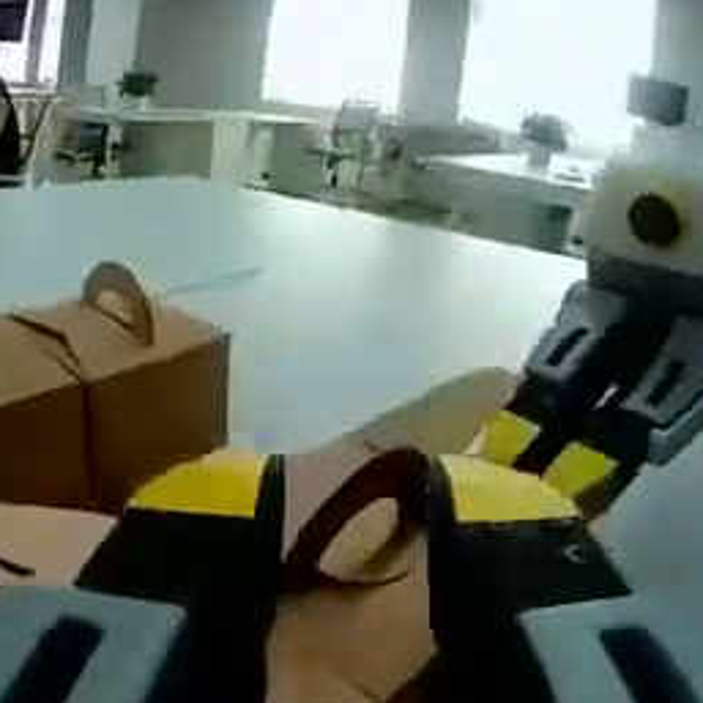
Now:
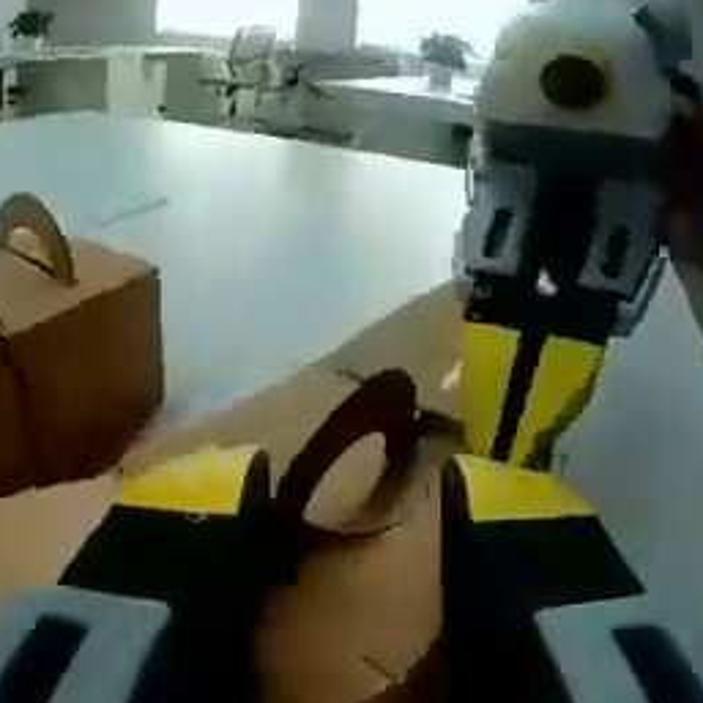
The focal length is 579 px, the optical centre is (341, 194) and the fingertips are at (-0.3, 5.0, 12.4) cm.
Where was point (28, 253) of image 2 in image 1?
[113, 312]
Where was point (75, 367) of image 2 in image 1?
[143, 414]
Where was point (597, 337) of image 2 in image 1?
[621, 456]
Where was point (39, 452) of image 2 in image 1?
[101, 483]
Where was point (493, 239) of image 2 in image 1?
[560, 351]
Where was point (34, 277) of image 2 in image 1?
[116, 334]
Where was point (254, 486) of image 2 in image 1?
[270, 491]
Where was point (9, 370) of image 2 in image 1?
[82, 413]
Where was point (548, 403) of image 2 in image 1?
[570, 482]
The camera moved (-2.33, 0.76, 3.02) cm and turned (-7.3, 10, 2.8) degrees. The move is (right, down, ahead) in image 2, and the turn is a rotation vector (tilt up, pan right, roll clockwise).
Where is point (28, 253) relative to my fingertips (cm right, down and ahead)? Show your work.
Same point in image 1: (113, 312)
Lens distortion: too large to triangulate
Depth ≈ 26.1 cm
Right of the camera ≈ -15.8 cm
Down from the camera ≈ 2.9 cm
From the fingertips = (right, down, depth) - fingertips = (-15.8, 2.9, 26.1) - (-0.3, 5.0, 12.4) = (-15.5, -2.1, 13.7) cm
Would the fingertips close on that exact spot? no
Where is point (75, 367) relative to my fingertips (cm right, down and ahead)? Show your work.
Same point in image 1: (143, 414)
Lens distortion: too large to triangulate
Depth ≈ 23.2 cm
Right of the camera ≈ -12.0 cm
Down from the camera ≈ 7.8 cm
From the fingertips = (right, down, depth) - fingertips = (-12.0, 7.8, 23.2) - (-0.3, 5.0, 12.4) = (-11.7, 2.8, 10.8) cm
Would the fingertips close on that exact spot? no
